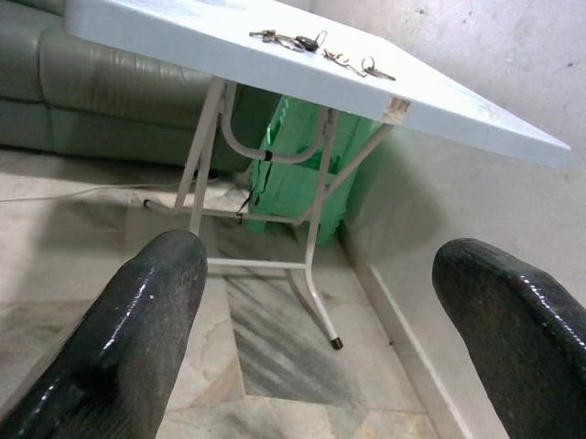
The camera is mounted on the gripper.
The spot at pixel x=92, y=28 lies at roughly 34.4 cm from the camera.
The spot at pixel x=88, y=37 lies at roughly 34.8 cm from the camera.
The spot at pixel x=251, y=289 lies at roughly 108.7 cm from the camera.
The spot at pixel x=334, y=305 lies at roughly 114.6 cm from the camera.
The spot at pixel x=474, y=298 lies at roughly 8.4 cm from the camera.
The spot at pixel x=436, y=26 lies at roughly 109.0 cm from the camera.
